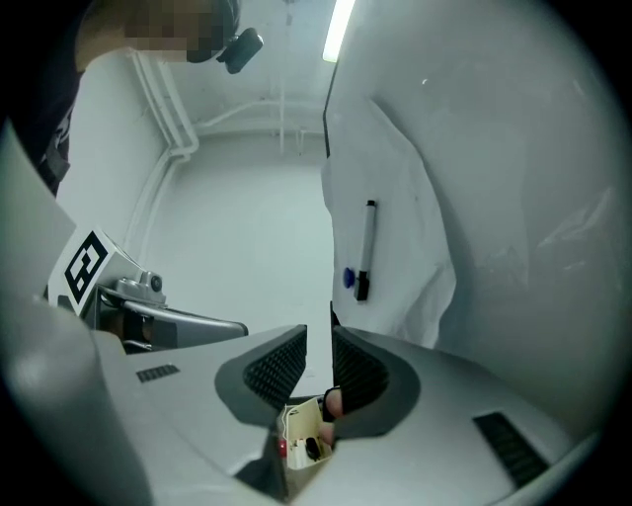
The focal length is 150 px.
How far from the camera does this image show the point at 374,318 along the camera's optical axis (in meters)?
0.135

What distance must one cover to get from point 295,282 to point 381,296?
53.52 inches

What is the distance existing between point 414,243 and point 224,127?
2.713 metres

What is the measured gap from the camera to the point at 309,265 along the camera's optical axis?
150.3cm

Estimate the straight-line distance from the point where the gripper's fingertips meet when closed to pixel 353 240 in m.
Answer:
0.124

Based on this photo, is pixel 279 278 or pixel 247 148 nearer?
pixel 279 278

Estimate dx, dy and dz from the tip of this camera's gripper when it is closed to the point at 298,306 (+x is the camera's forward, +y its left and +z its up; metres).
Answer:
(1.265, 0.174, -0.478)

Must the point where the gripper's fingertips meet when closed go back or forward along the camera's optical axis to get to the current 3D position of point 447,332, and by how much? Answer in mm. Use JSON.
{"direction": "back", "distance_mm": 48}

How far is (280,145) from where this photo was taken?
5.498ft

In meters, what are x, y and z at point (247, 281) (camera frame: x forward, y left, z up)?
(1.355, 0.681, -0.289)

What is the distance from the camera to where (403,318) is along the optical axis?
9.1 cm

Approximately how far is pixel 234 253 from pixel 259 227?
371mm

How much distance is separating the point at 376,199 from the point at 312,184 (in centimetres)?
185.3

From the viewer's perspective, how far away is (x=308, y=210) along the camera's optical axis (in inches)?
66.16

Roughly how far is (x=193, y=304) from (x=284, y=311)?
37.20 inches

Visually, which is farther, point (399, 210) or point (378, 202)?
point (378, 202)

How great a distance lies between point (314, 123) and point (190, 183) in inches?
73.12

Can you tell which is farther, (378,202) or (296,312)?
(296,312)

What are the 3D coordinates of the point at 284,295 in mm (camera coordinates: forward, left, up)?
(1381, 314, -418)

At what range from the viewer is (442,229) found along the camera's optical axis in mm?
64

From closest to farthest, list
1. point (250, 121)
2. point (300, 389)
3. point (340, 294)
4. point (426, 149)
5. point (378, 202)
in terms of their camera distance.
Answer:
point (426, 149), point (378, 202), point (340, 294), point (300, 389), point (250, 121)

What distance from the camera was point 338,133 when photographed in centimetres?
19.9

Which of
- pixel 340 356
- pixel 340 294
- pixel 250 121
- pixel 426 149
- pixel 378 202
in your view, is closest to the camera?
pixel 426 149

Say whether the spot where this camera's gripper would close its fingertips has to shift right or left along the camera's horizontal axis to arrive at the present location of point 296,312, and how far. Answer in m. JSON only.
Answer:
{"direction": "left", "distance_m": 0.192}

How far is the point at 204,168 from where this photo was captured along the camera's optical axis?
1600 millimetres

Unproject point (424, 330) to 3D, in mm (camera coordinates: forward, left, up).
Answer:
(71, -63, -47)

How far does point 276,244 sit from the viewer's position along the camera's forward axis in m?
1.507
